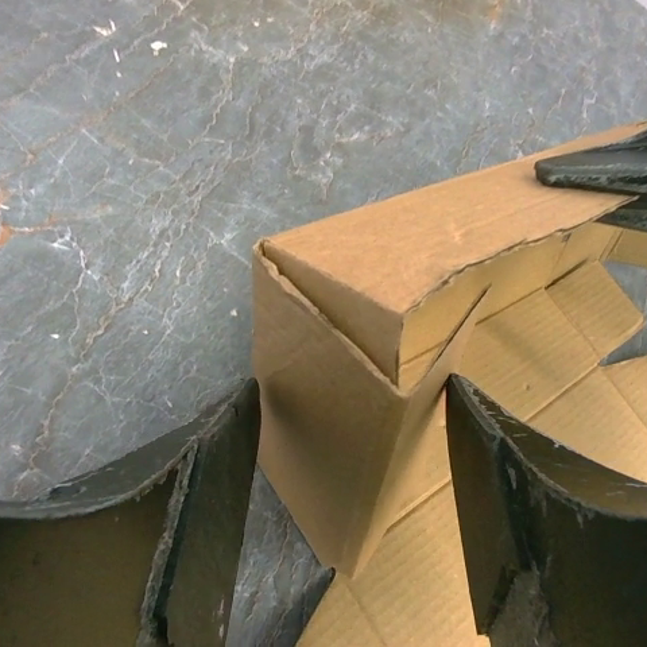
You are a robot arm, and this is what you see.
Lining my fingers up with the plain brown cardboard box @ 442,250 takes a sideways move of 2.1 centimetres right.
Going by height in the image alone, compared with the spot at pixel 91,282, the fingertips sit lower.
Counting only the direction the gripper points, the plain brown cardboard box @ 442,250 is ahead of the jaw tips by 0.6 centimetres.
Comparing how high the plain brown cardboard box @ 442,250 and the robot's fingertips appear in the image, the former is higher.
